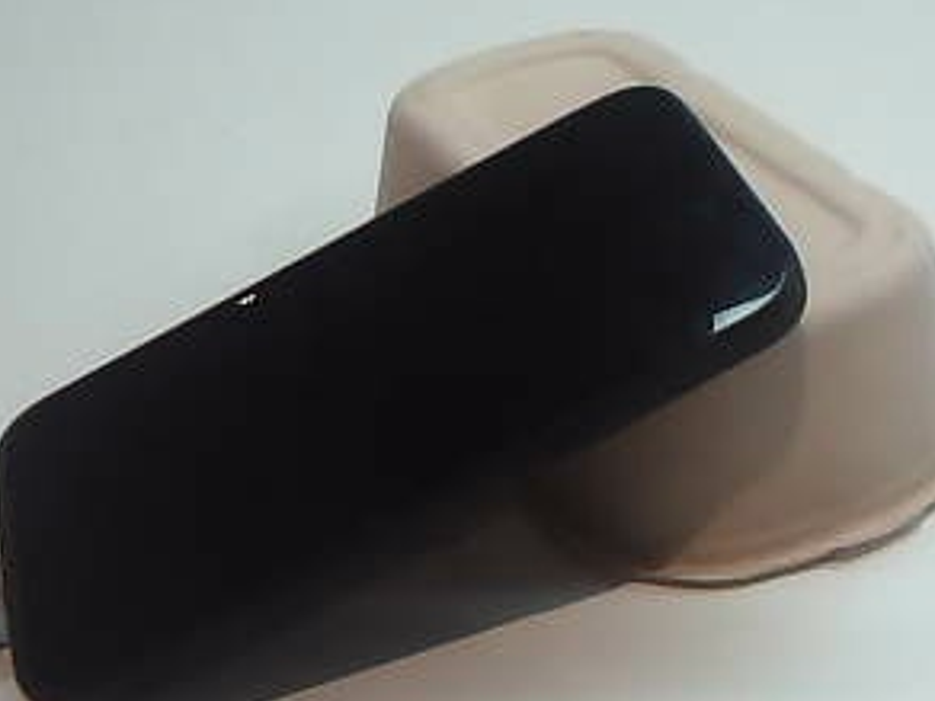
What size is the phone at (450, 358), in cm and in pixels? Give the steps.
Physical size ~ 16.2 cm
Endpoints: (8, 608), (750, 190)
Apparent size = sqrt((750 - 8)**2 + (608 - 190)**2) = 852 px
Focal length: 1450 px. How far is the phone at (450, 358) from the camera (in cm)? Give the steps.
Distance = focal length * physical size / apparent size = 1450 * 16.2 / 852 = 27.6 cm
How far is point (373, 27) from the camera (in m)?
0.536
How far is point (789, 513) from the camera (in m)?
0.303
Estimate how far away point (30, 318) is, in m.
0.387
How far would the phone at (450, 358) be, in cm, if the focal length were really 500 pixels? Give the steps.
Distance = focal length * physical size / apparent size = 500 * 16.2 / 852 = 9.5 cm
